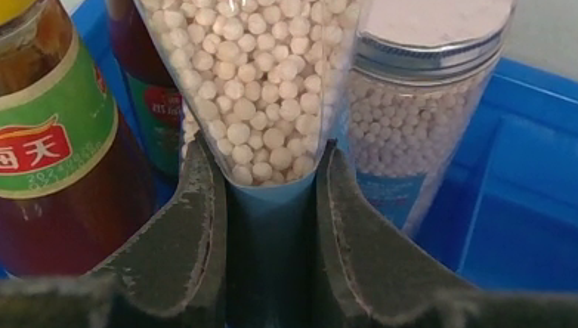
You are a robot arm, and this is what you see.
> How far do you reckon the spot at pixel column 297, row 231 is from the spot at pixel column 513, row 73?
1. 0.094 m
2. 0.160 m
2. 0.160 m
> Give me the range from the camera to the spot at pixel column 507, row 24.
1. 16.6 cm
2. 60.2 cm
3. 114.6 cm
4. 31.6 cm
1. 16.6 cm
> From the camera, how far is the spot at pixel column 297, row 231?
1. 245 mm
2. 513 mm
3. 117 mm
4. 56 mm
3. 117 mm
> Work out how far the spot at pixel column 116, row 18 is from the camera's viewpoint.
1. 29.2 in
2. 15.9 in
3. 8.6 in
3. 8.6 in
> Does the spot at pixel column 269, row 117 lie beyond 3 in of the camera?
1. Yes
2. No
1. Yes
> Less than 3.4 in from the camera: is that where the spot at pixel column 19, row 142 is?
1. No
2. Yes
1. No
